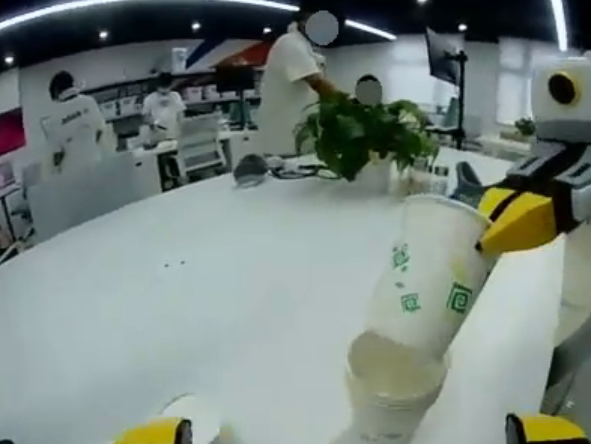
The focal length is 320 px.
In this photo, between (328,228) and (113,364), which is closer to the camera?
(113,364)

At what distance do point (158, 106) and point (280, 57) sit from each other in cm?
272.4

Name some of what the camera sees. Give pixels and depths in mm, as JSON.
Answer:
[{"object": "white table", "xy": [161, 301], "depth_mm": 463}]

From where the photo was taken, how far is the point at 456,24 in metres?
4.253

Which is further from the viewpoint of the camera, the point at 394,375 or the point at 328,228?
the point at 328,228

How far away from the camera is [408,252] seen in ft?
0.550

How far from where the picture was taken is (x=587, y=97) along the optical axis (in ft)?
0.439

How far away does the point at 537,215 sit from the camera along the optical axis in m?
0.136

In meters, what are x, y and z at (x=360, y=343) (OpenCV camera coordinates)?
(0.046, 0.089, 0.218)

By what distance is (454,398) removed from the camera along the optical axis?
0.837 feet

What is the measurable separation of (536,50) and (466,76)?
1.438 metres

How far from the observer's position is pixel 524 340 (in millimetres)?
308

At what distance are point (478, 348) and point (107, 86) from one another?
5.270m

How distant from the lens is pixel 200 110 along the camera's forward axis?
16.424 feet

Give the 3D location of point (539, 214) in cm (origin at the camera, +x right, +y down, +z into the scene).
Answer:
(12.9, -0.9, 13.5)

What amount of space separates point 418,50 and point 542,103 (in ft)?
20.004

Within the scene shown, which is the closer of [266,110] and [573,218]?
[573,218]

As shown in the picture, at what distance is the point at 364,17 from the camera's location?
190.50 inches
